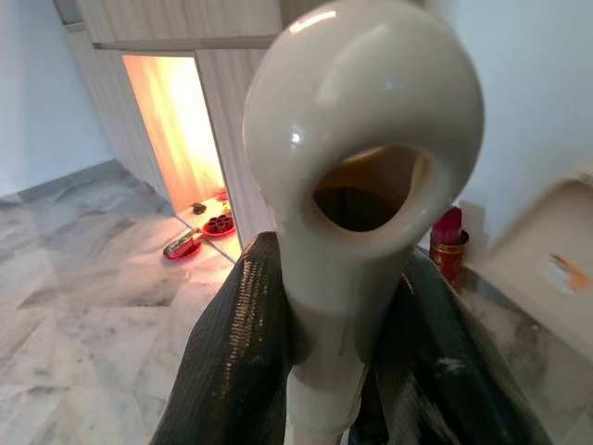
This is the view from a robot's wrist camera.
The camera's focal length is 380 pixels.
The spot at [128, 423] has a depth from the camera of 89.7cm.
From where the picture was taken, the spot at [139, 385] is about 97.9cm away.
The spot at [156, 19] sits 103.6cm from the camera.
The 3D distance between the spot at [156, 19] and the spot at [262, 276] comes to 119.0cm.
